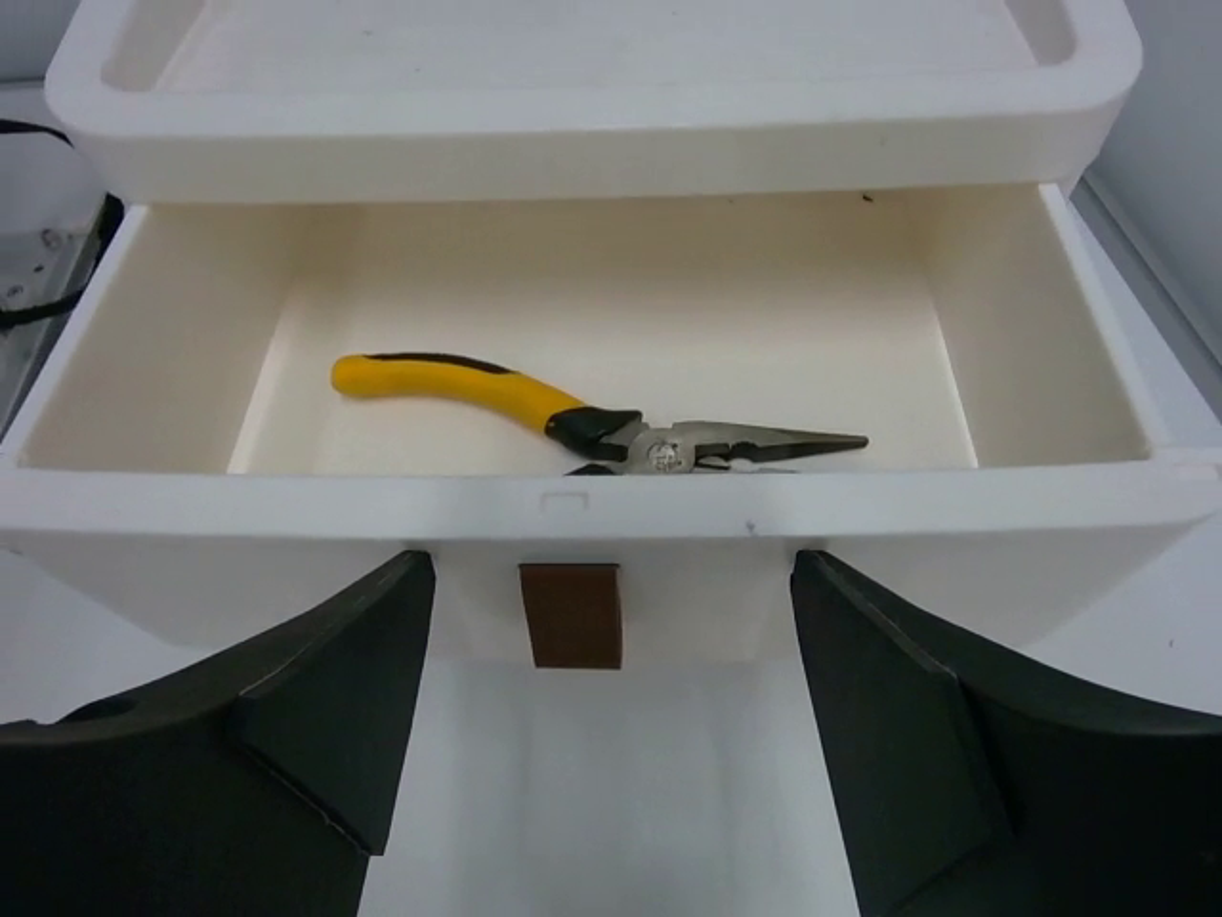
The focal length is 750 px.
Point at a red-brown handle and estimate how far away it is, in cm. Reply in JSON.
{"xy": [571, 614], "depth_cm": 16.2}
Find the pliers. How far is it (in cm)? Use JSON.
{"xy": [573, 421], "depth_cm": 21.9}
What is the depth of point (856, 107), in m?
0.18
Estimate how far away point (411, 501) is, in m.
0.15
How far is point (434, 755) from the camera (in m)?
0.33
